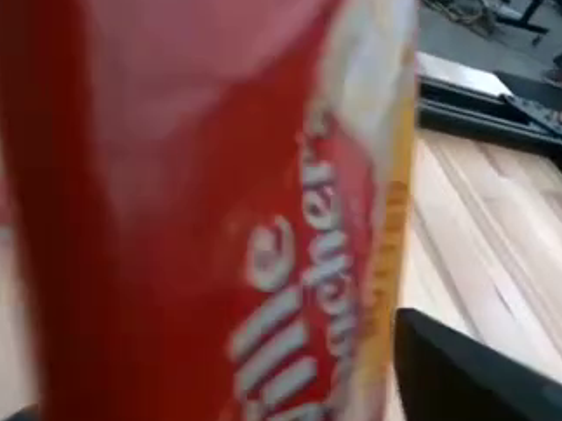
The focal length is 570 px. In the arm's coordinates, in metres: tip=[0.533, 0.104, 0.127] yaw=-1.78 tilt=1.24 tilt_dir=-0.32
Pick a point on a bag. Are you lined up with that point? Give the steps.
Bag: pixel (211, 230)
Where the gripper would land, going straight down: (297, 328)
Offset right in the image ≈ -0.028 m
Offset up in the image ≈ -0.026 m (as if seen from straight overhead; perspective puts the point's pixel above the landing spot)
Image right, in the arm's axes = (cos(yaw), sin(yaw)) = (cos(-1.78), sin(-1.78)) = (-0.208, -0.978)
Image up, in the arm's axes = (-sin(yaw), cos(yaw)) = (0.978, -0.208)
Move = offset right × image right + offset up × image up = -0.028 × (-0.208, -0.978) + (-0.026) × (0.978, -0.208) = (-0.020, 0.033) m
Goal = tip + move = (0.533, 0.104) + (-0.020, 0.033) = (0.513, 0.137) m
Distance to move = √((-0.020)² + 0.033²) = 0.039 m
Lined up (within 0.02 m)? 0.039 ≥ 0.02, so no
